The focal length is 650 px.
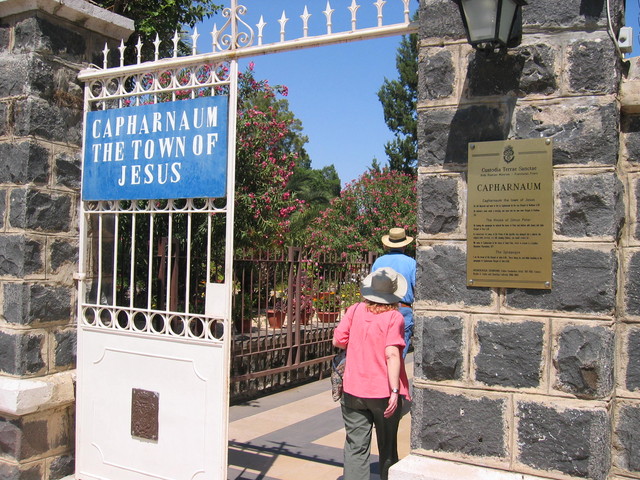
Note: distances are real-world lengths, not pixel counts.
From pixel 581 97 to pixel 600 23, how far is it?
13.0 inches

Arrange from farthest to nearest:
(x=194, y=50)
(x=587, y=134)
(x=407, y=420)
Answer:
(x=407, y=420) > (x=194, y=50) > (x=587, y=134)

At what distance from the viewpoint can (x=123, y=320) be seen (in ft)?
16.8

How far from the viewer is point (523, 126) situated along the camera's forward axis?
296 cm

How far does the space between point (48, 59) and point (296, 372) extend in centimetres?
522

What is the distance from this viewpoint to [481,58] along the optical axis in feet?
9.95

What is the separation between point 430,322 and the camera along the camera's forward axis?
10.1ft

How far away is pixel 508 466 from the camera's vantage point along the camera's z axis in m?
2.89

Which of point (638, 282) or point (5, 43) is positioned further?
point (5, 43)

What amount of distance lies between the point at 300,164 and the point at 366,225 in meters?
20.0

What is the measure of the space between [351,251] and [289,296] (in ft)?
33.2

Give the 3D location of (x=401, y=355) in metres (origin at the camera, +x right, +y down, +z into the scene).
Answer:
(0.51, 0.72, 4.04)

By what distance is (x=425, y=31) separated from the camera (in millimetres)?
3180

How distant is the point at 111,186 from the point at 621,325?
10.5 ft

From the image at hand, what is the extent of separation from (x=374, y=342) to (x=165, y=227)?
11.6 feet

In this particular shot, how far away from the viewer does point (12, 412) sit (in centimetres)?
412

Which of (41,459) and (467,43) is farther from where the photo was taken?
(41,459)

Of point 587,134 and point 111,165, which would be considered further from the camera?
point 111,165

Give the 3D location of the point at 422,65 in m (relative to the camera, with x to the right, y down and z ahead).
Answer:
(0.50, -0.86, 3.19)

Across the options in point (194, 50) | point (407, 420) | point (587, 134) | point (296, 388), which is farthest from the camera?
point (296, 388)

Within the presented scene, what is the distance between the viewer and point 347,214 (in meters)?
19.0

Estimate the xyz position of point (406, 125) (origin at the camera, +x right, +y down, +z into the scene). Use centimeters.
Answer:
(339, -449, 2542)

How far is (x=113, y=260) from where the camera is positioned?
4707mm
